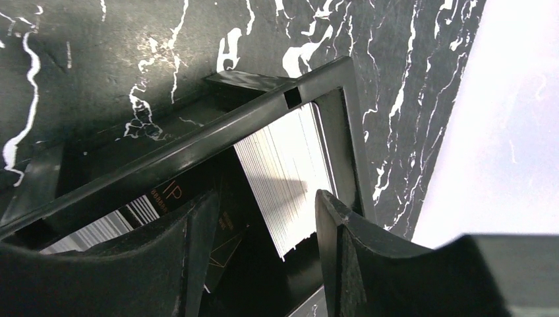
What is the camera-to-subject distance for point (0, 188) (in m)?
0.130

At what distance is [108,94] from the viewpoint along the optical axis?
0.466ft

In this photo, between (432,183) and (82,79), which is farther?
(432,183)

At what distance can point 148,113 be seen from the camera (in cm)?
15.5

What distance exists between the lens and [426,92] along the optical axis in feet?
0.975

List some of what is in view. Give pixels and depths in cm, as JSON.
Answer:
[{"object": "black tray", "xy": [198, 142], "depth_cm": 9.6}, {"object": "silver striped card", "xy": [283, 158], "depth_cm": 14.2}]

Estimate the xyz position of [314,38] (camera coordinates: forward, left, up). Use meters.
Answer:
(0.200, -0.024, 0.086)

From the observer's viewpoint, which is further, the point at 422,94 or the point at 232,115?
the point at 422,94

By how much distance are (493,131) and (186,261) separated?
0.374 m

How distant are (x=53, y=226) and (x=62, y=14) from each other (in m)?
0.097

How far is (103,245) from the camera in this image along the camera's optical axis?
7.7 centimetres

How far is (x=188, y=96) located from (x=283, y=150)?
67 mm

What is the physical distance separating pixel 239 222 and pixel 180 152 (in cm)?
10.2

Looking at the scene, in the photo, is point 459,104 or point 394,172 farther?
point 459,104

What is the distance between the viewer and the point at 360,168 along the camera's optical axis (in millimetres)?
150

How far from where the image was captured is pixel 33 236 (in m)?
0.081

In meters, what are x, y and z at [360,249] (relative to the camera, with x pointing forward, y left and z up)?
(0.069, -0.020, -0.021)

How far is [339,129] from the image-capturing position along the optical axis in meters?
0.140
